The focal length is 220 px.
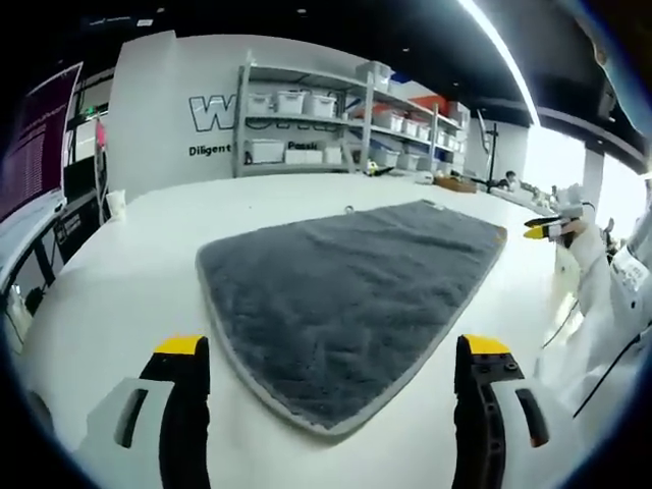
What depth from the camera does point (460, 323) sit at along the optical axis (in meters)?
0.193

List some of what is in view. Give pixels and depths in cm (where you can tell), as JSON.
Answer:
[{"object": "shelf rack", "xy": [326, 122]}, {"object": "white worktop", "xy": [132, 274]}, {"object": "grey towel", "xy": [351, 290], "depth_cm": 23.1}]

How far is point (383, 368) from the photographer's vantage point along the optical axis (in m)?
0.143

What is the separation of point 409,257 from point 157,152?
2.734 m

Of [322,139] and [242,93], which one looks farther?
[322,139]

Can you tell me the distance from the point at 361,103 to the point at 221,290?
3493 millimetres

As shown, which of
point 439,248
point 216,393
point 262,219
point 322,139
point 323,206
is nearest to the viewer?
point 216,393

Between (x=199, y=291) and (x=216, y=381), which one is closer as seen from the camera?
(x=216, y=381)

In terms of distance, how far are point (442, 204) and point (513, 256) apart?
422mm

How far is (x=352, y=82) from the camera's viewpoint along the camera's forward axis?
6.751 feet

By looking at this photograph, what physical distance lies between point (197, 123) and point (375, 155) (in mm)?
2565

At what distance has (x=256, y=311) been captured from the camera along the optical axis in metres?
0.190

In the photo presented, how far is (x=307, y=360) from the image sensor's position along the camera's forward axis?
0.146 meters

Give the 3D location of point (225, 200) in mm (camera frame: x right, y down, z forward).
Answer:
(-308, -130, 578)

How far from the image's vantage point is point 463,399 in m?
0.062

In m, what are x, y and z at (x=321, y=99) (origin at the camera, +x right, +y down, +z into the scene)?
(-0.091, -1.571, 1.966)

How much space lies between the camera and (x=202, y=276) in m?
0.231

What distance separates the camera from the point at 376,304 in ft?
0.692
